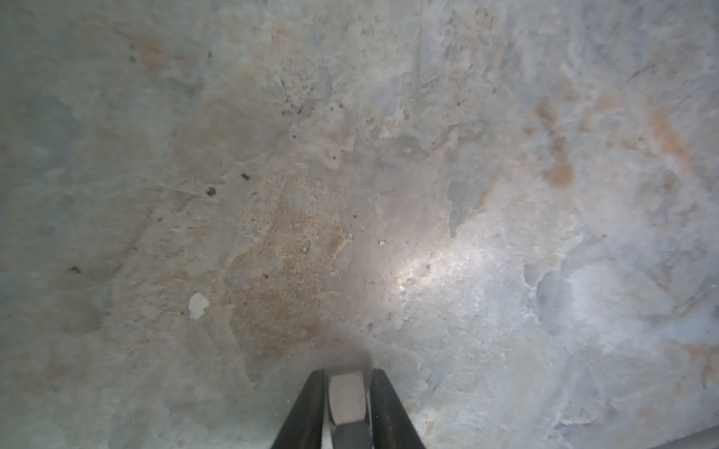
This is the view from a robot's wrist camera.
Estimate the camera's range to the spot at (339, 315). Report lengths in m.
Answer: The depth is 0.097 m.
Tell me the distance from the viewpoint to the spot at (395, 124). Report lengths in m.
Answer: The depth is 0.086 m.
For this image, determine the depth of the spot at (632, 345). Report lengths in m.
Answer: Maybe 0.112 m.
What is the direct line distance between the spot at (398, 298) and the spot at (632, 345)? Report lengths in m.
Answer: approx 0.111 m
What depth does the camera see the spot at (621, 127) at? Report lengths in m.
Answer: 0.093 m, roughly.
